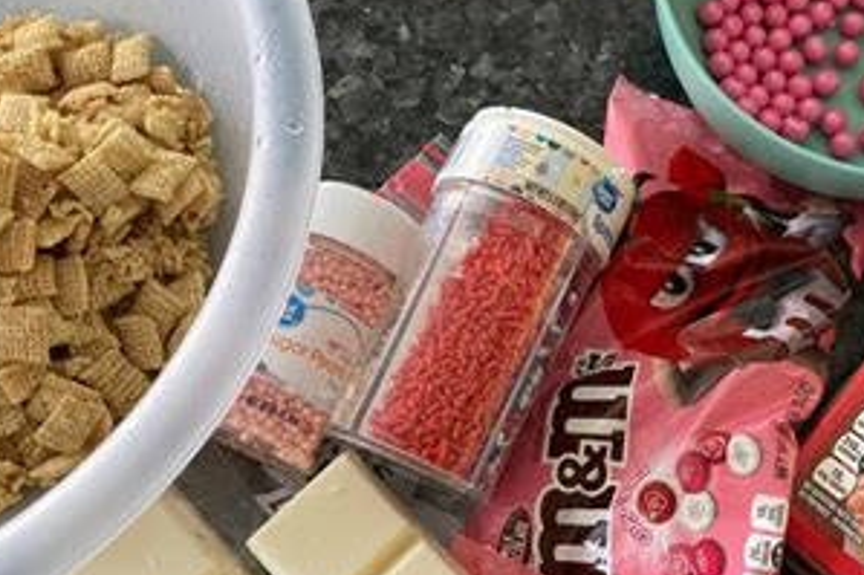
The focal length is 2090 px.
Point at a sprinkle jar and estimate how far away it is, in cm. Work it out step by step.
Location: (489, 296)
Endpoints: (411, 469), (564, 125)
Size in the image = √((564 − 411)² + (469 − 125)²) = 376 px
Real size ≈ 11.7 cm
Distance = focal length × real size ÷ size in the image = 2090 × 11.7 ÷ 376 = 65.0 cm
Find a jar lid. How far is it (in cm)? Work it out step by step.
Location: (547, 171)
Endpoints: (463, 128), (628, 212)
Size in the image = √((628 − 463)² + (212 − 128)²) = 185 px
Real size ≈ 5.8 cm
Distance = focal length × real size ÷ size in the image = 2090 × 5.8 ÷ 185 = 65.5 cm
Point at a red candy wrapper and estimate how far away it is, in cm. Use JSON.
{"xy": [677, 391], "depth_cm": 66.7}
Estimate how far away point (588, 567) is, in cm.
65.8
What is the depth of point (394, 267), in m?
0.661
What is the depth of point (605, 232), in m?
0.669
